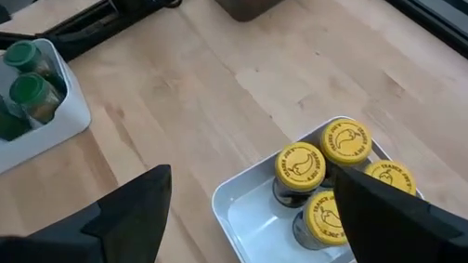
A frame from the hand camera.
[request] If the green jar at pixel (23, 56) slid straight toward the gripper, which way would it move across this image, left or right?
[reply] right
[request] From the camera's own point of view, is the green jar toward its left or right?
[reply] left
